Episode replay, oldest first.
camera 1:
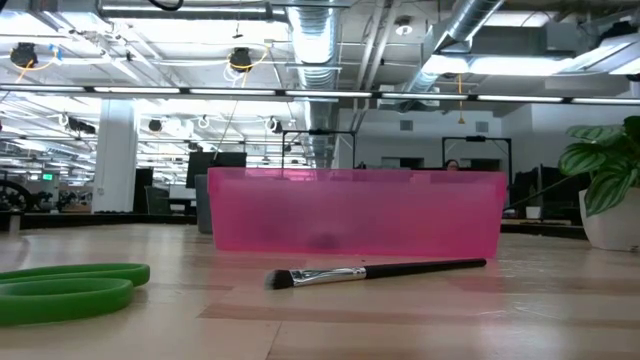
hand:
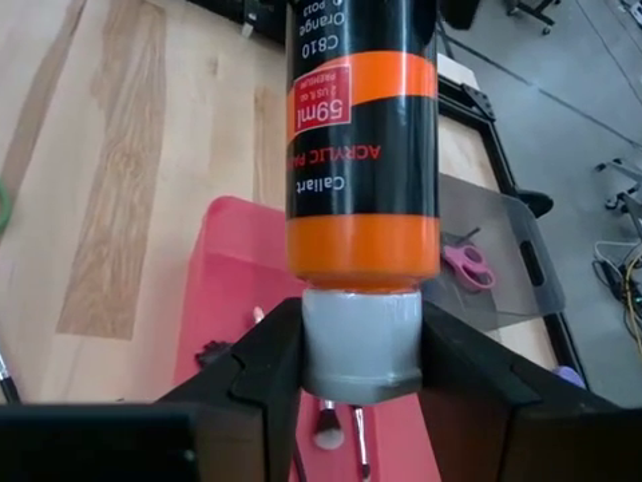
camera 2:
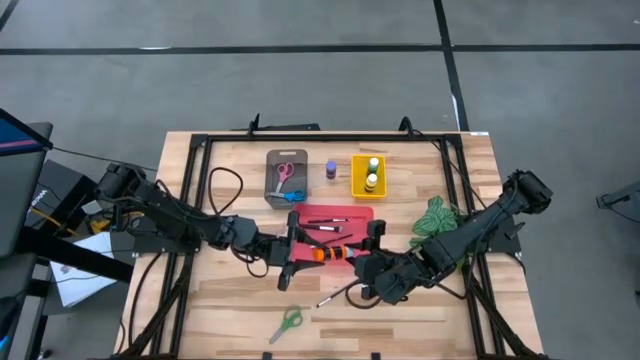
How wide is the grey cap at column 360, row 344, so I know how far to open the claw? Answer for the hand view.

The real width of the grey cap at column 360, row 344 is roughly 0.023 m.

